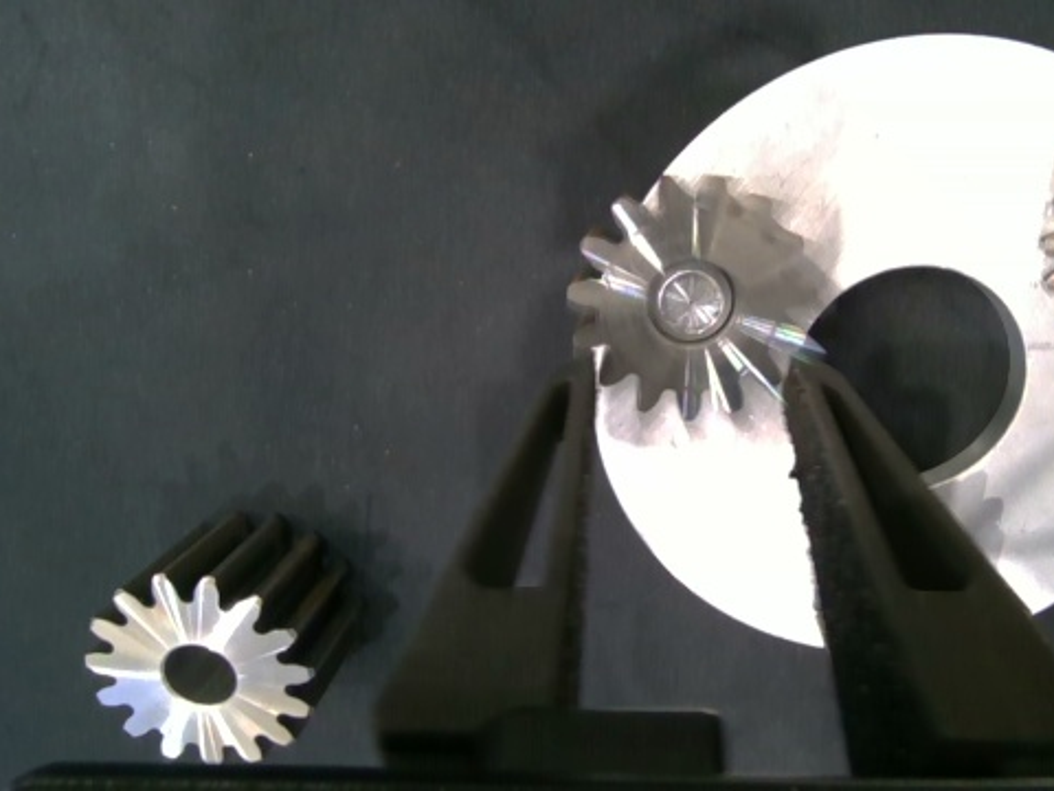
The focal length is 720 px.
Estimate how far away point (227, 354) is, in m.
0.164
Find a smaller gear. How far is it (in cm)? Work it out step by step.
Location: (218, 662)
Opposite edges: (133, 581), (319, 693)
Size in the image = √((319 - 133)² + (693 - 581)²) = 217 px
Physical size ≈ 4.7 cm
Distance = focal length × physical size / size in the image = 720 × 4.7 / 217 = 15.6 cm
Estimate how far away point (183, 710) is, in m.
0.156
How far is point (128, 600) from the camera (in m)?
0.147
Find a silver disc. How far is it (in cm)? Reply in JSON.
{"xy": [910, 146], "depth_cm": 14.2}
